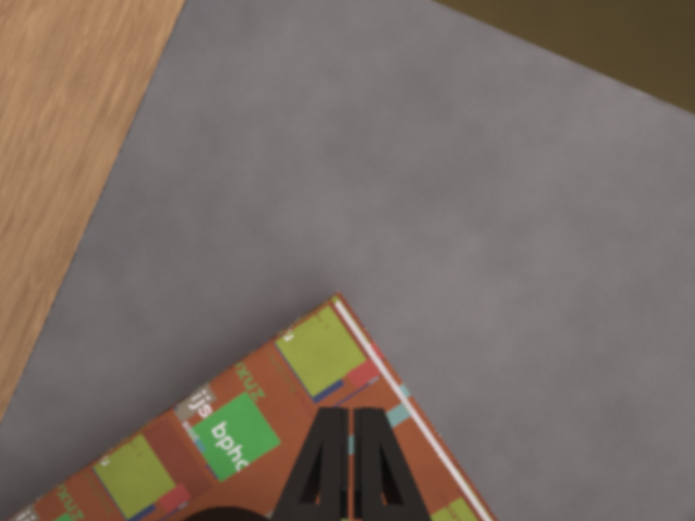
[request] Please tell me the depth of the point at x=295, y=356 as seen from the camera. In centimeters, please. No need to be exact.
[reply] 18 centimetres.
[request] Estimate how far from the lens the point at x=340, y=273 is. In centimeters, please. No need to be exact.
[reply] 19 centimetres.
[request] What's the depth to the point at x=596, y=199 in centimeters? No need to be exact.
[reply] 18 centimetres.
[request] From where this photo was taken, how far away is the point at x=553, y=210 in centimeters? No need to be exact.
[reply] 18 centimetres.
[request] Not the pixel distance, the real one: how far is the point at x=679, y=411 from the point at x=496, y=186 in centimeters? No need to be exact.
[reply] 9 centimetres.
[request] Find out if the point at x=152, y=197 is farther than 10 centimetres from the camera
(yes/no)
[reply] Yes.
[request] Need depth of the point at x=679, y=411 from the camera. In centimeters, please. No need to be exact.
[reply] 19 centimetres.
